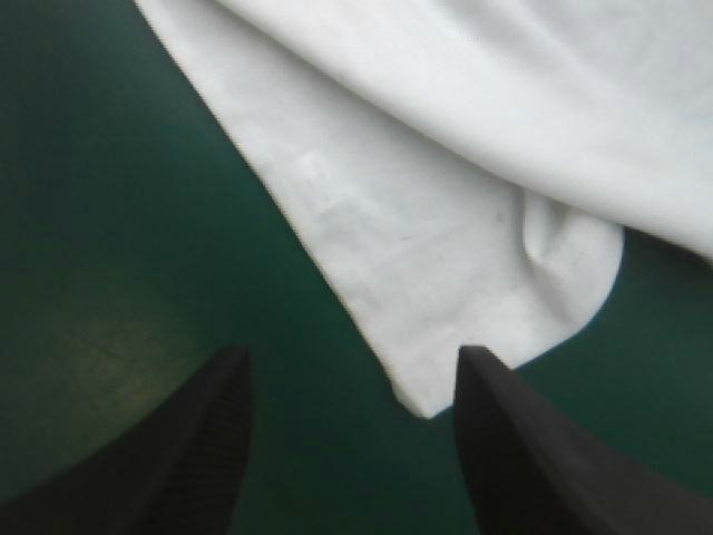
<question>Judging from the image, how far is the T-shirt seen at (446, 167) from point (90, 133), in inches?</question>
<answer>approx 5 in</answer>
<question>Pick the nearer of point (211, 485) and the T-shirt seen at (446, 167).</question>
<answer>Point (211, 485) is the nearer one.</answer>
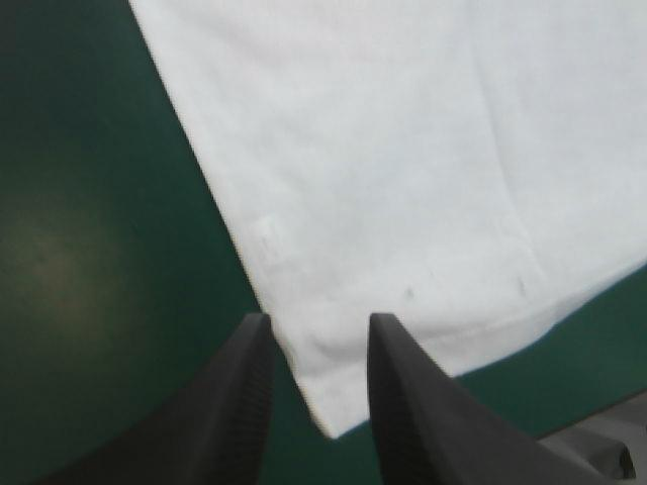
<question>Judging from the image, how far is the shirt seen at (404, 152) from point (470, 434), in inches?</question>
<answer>approx 6 in</answer>
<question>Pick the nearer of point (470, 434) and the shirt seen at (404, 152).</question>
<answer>Point (470, 434) is the nearer one.</answer>
